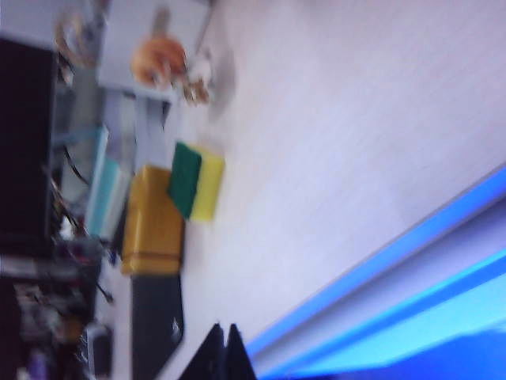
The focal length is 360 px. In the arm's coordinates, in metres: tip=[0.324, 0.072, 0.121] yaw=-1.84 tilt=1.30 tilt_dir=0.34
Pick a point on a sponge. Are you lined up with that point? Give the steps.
Sponge: pixel (195, 184)
Where the gripper would land, going straight down: (471, 333)
Error right in the image ~ -0.249 m
Error up in the image ~ 0.137 m
Image right, in the arm's axes = (cos(yaw), sin(yaw)) = (cos(-1.84), sin(-1.84)) = (-0.266, -0.964)
Image up, in the arm's axes = (-sin(yaw), cos(yaw)) = (0.964, -0.266)
Move = error right * image right + error up * image up = -0.249 * (-0.266, -0.964) + 0.137 * (0.964, -0.266) = (0.198, 0.204) m
New position = tip + move = (0.324, 0.072) + (0.198, 0.204) = (0.522, 0.276) m
Length of the move = sqrt(0.198**2 + 0.204**2) = 0.284 m
Lined up (within 0.02 m)? 0.284 >= 0.02, so no
